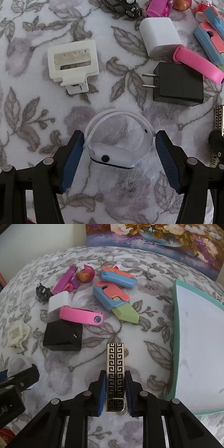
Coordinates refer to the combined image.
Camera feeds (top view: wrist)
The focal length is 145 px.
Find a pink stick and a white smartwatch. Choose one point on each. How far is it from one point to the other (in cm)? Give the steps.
Pink stick: at (199, 63), depth ≈ 12.7 cm
White smartwatch: at (114, 156), depth ≈ 11.5 cm
Offset in the image plane ≈ 11.9 cm
Depth offset = 12.7 − 11.5 = 1.2 cm
Distance = √(offset in the image plane² + depth offset²) = √(11.9² + 1.2²) = 12.0 cm
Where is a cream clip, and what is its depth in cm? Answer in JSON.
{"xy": [71, 62], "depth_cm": 15.2}
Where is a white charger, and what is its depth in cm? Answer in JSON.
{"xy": [159, 37], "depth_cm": 14.6}
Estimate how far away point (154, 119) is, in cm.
15.3
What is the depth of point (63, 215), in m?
0.120
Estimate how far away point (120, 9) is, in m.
0.164
